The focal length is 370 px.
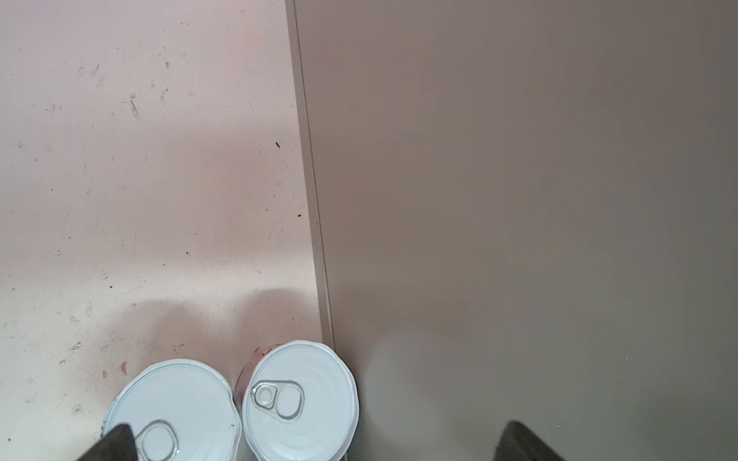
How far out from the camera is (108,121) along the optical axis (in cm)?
28.5

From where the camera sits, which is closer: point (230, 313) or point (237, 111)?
point (230, 313)

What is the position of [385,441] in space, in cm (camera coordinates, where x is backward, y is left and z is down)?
(-22.8, -0.8, 11.9)

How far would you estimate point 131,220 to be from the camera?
0.27 meters

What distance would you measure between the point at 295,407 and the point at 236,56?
303mm

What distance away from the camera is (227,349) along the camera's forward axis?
0.27m

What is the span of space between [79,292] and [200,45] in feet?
0.77

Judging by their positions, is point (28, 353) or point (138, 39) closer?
point (28, 353)

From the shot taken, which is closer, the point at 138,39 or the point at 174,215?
the point at 174,215

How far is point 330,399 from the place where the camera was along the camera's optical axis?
23.6 centimetres

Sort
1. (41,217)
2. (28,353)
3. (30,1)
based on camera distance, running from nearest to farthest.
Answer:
(28,353) < (41,217) < (30,1)

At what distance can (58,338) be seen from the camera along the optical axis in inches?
9.00

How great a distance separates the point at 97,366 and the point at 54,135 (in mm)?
172

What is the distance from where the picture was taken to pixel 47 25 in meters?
0.29

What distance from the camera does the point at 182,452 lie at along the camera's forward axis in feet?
0.64

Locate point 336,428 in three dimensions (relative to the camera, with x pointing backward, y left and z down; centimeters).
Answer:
(-23.3, 2.2, 11.7)

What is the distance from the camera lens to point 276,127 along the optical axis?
34.9cm

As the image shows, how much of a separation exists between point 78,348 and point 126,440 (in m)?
0.21

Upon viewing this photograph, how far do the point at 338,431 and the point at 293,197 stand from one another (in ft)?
0.60

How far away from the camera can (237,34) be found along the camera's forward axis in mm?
362

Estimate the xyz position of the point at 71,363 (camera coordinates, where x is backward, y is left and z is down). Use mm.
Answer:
(-228, 204, 85)

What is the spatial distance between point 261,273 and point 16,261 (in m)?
0.17

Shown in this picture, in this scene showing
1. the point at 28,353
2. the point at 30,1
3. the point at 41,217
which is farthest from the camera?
the point at 30,1
